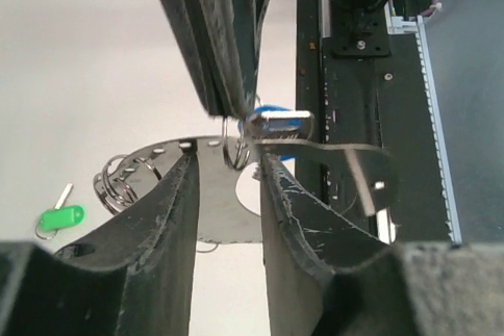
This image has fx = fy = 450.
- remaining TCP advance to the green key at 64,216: 0.13 meters.
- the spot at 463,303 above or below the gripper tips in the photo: Below.
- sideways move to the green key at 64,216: Left 0.18 meters.
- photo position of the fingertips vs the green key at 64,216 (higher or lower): Higher.
